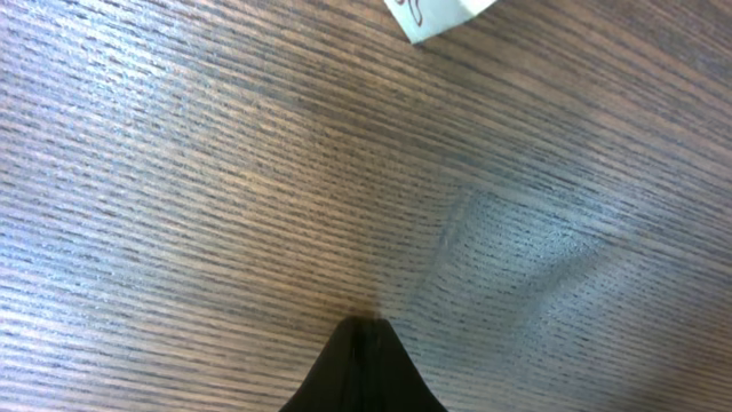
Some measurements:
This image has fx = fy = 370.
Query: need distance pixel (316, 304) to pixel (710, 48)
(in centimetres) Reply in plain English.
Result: A straight line from pixel (316, 304) to pixel (710, 48) would be 12.1cm long.
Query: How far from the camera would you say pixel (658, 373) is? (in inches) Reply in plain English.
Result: Measured from the camera, pixel (658, 373) is 4.9in away.
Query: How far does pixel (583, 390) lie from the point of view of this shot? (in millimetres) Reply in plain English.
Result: The distance from the camera to pixel (583, 390) is 121mm.
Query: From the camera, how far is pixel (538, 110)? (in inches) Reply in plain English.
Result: Pixel (538, 110) lies at roughly 3.6in from the camera.
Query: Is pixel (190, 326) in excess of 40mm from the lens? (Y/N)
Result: Y
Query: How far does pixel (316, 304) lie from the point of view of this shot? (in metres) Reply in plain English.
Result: Pixel (316, 304) is at a depth of 0.094m.
